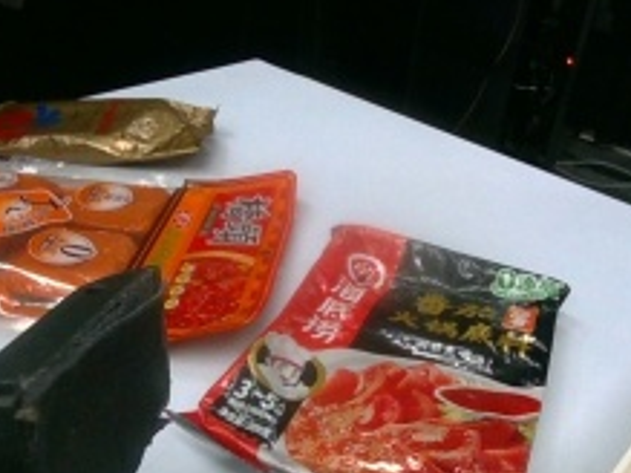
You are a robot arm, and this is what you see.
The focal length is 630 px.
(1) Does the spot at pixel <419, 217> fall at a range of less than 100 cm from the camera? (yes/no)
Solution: yes
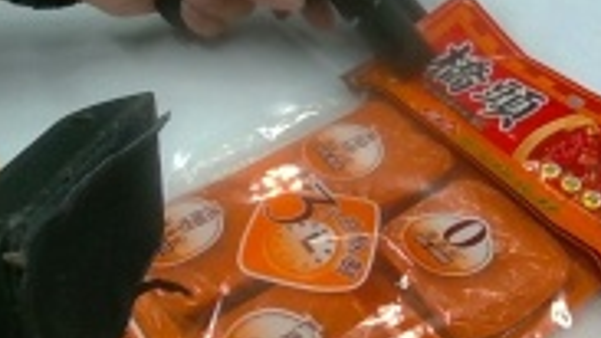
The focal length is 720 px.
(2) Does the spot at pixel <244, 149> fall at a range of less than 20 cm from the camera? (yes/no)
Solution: no
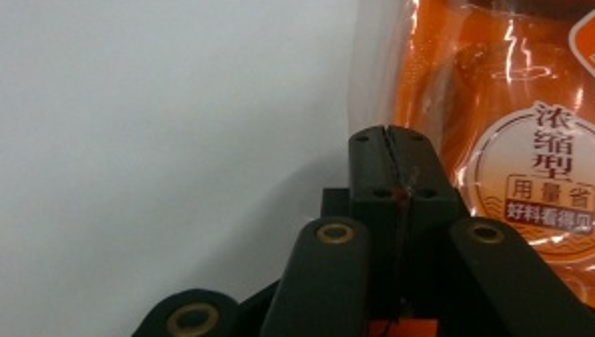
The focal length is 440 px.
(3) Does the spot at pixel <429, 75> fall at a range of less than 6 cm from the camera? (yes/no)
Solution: no
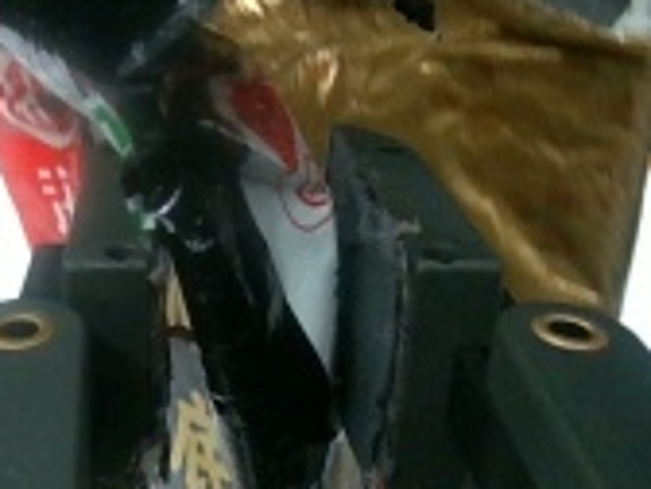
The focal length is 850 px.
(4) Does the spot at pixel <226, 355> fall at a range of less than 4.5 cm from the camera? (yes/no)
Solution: no
